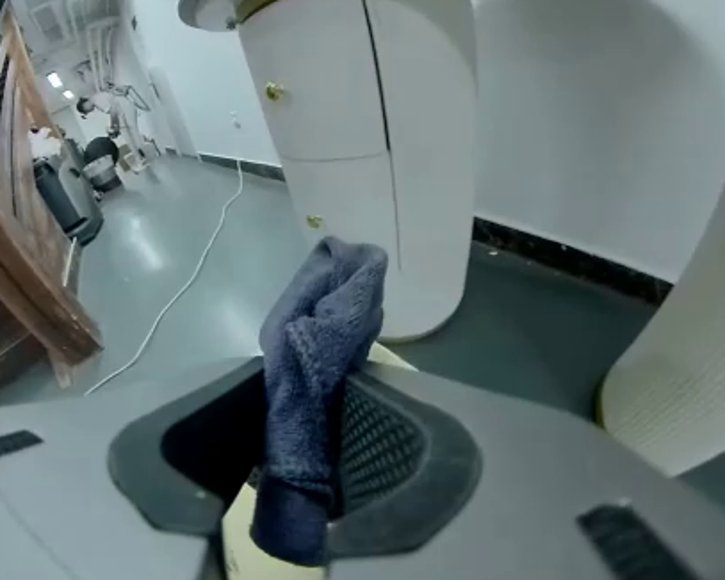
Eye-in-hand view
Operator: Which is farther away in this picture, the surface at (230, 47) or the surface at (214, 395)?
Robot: surface at (230, 47)
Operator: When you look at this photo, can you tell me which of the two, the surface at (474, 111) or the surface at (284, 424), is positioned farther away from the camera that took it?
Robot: surface at (474, 111)
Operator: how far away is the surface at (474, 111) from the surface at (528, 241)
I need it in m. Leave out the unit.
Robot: 0.547
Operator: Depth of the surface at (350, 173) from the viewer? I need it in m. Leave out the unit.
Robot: 0.367
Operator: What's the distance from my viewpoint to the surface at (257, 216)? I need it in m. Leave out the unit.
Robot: 1.237
